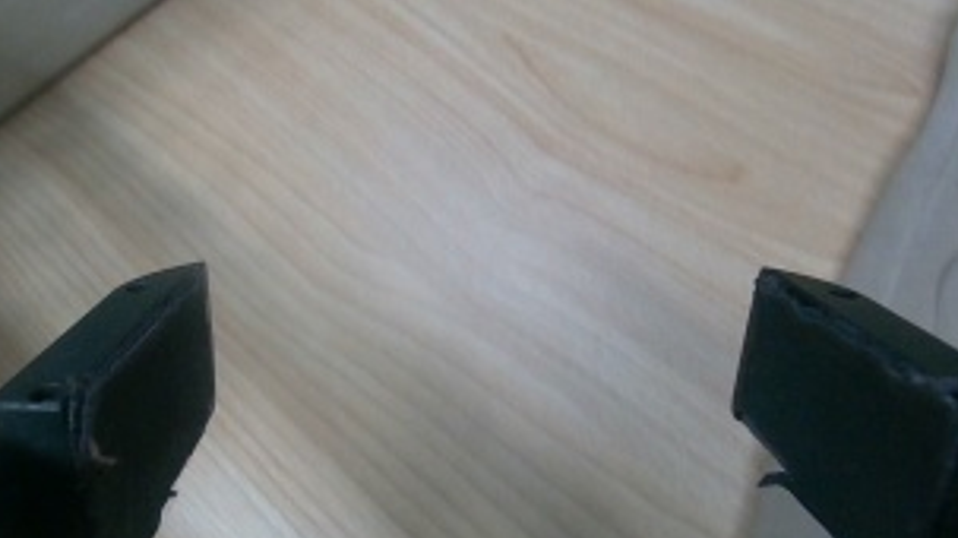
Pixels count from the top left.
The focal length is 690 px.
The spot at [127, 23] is 0 cm above the work surface.
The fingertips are 9 cm off the work surface.
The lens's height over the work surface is 19 cm.
